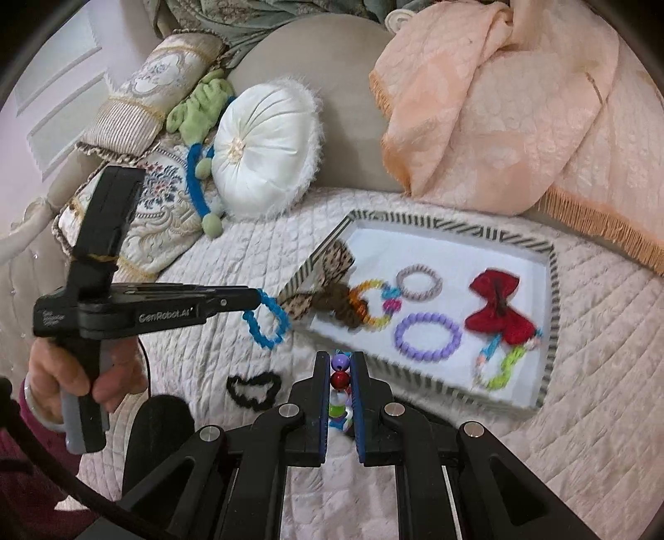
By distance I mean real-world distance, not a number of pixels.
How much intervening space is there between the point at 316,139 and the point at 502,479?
1.880ft

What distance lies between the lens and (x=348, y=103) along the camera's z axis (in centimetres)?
44.3

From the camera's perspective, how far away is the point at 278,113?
0.440 meters

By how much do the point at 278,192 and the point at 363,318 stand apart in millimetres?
371

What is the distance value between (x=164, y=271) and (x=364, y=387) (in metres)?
0.737

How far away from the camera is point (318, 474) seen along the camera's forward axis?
0.653 feet

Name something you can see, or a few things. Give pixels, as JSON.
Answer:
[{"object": "multicolored bead bracelet", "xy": [340, 378]}]

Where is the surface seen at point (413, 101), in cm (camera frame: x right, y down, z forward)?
(13.0, -31.9, 31.8)

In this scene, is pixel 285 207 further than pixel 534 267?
Yes

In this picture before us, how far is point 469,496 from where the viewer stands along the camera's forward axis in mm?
42

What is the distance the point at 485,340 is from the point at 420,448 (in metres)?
0.229

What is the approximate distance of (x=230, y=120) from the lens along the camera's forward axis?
1.680 feet

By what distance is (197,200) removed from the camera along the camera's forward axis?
2.094 feet

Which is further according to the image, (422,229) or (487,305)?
(422,229)

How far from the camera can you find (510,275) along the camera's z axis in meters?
0.260

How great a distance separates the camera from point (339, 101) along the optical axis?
449 millimetres

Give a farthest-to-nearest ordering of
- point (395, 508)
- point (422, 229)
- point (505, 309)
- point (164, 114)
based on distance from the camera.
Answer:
point (164, 114) > point (422, 229) > point (505, 309) > point (395, 508)

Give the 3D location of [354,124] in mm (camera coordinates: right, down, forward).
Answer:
(44, -375, 474)
